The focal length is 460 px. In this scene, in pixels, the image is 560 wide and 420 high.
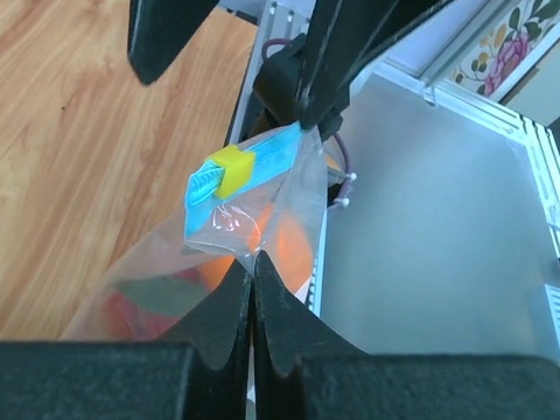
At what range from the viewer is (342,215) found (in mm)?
531

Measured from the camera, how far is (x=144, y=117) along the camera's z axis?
1.584ft

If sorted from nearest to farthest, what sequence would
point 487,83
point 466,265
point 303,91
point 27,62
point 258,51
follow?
point 303,91 < point 27,62 < point 466,265 < point 258,51 < point 487,83

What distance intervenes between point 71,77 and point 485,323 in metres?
0.540

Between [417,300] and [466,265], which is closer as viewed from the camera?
[417,300]

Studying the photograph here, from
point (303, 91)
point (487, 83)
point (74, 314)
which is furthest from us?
point (487, 83)

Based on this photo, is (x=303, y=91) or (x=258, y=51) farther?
(x=258, y=51)

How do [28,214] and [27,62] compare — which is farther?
[27,62]

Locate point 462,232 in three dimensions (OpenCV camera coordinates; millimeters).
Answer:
(238, 30, 609)

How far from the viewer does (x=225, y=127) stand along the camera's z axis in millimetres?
526

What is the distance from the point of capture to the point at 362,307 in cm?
47.8

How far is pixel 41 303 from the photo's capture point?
0.347 m

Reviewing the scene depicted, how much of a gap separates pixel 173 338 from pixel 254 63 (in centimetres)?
57.1

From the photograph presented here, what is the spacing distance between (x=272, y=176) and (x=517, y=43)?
86.5 cm

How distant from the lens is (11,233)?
1.189ft

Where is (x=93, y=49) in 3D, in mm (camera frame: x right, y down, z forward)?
(-211, -182, 500)

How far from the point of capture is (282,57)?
1.340ft

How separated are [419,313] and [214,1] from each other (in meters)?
0.433

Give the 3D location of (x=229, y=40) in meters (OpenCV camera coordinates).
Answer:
(-0.069, -0.230, 0.610)

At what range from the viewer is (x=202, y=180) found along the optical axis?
0.356 feet

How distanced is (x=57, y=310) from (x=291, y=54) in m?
0.294

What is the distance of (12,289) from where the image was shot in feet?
1.124

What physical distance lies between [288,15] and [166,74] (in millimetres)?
267
